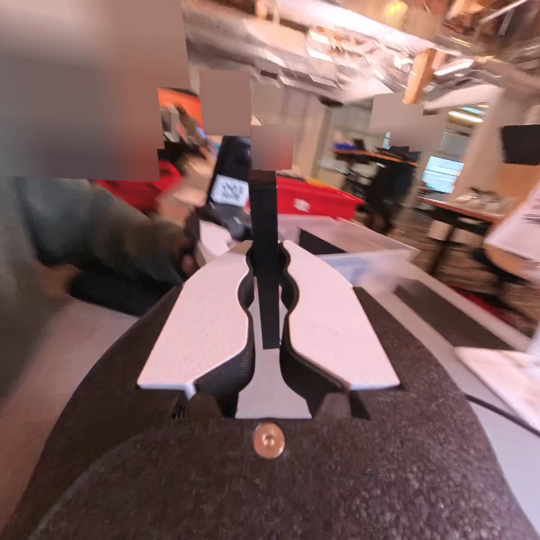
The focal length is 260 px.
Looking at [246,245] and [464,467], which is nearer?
[464,467]

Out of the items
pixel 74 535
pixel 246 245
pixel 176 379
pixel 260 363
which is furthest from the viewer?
pixel 260 363

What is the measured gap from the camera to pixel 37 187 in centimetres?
30.7

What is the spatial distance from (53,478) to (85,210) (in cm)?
39.5

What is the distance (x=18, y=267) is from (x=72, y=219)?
4.61 inches

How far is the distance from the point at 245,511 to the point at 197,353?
0.037 metres

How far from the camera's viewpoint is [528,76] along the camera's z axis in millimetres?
3347

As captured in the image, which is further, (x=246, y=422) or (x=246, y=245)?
(x=246, y=245)

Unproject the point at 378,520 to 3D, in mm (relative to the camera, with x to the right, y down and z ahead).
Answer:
(17, 39, 42)

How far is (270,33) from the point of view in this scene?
15.125 ft

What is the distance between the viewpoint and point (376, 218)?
12.835 feet

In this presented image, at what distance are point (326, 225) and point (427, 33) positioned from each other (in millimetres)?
4196

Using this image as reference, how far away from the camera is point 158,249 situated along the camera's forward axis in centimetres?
35.8

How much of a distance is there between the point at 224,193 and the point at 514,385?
0.446 metres

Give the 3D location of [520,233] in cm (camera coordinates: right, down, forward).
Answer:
(32.4, -4.7, 33.5)

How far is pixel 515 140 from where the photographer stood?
154.7 centimetres

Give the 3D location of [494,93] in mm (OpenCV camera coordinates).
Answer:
(3436, -2719, 3869)

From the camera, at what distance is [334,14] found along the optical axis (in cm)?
298.7

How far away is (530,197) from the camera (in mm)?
339

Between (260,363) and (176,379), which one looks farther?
(260,363)

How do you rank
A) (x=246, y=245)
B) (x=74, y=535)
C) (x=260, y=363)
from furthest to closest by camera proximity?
(x=260, y=363), (x=246, y=245), (x=74, y=535)

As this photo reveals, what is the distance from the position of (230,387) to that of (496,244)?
1.403ft

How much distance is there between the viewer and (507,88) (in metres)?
3.620
